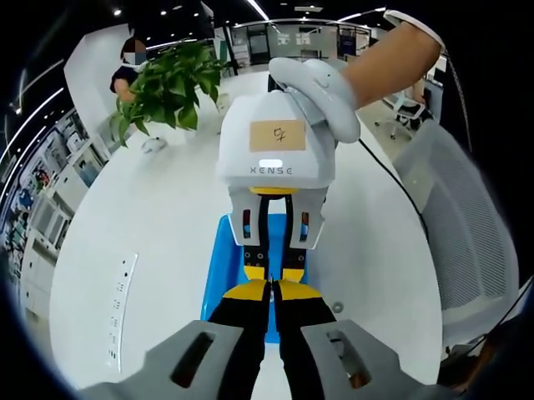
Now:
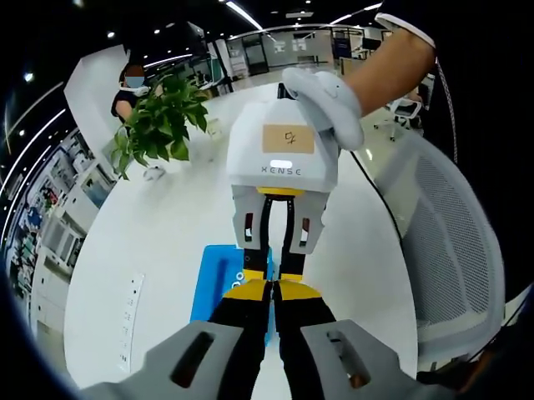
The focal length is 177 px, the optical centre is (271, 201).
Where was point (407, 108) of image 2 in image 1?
[410, 109]
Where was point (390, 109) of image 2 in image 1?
[394, 108]
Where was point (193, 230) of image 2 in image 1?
[199, 202]
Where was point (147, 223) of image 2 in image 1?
[143, 196]
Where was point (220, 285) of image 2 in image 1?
[236, 265]
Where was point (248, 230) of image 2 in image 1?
moved
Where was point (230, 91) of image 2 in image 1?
[235, 74]
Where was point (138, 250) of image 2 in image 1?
[132, 226]
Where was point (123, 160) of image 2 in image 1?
[124, 124]
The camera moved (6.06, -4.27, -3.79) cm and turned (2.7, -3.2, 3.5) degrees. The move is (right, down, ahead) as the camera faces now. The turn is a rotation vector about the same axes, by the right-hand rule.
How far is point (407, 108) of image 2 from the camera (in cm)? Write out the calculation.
Same point in image 1: (410, 109)
Lens distortion: too large to triangulate
Depth by eye ~ 131.8 cm
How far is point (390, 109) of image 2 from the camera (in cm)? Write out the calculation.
Same point in image 1: (394, 108)
Lens distortion: too large to triangulate
Depth by eye ~ 140.5 cm
